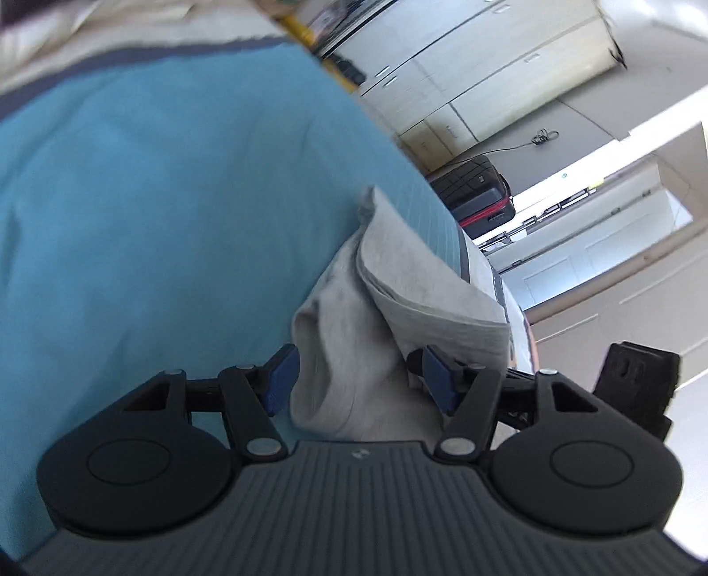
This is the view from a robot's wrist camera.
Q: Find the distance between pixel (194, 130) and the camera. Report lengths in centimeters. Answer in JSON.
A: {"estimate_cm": 26.2}
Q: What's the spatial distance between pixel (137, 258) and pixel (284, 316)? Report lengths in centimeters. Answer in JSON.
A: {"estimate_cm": 11.3}
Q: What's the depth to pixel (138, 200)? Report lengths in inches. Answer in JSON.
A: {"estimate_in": 7.4}
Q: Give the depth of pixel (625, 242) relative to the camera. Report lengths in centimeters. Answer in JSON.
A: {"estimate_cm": 220.7}
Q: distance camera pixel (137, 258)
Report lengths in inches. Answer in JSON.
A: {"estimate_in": 6.8}
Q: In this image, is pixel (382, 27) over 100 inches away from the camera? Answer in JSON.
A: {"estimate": false}
